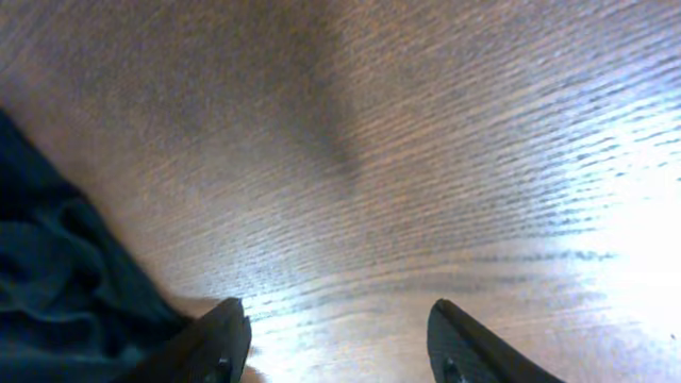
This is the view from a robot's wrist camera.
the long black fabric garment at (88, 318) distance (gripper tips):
20cm.
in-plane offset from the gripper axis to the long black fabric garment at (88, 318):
15cm to the left, 9cm down.
